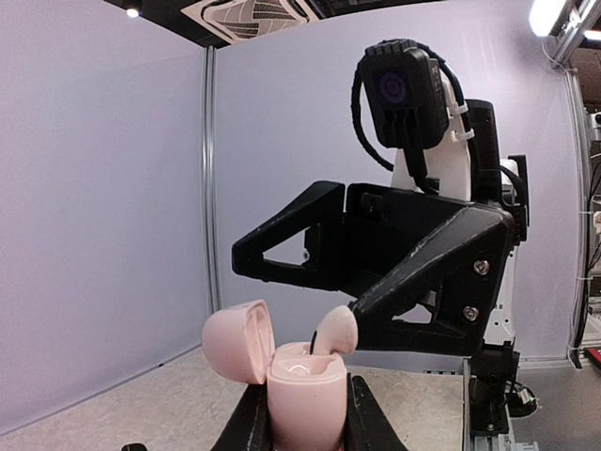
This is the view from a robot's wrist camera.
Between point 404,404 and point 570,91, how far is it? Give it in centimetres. about 79.8 cm
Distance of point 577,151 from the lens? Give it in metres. about 0.570 m
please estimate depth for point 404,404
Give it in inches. about 22.3 in
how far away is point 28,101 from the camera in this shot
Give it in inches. about 18.3 in
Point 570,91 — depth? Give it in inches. about 22.0 in
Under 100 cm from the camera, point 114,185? yes
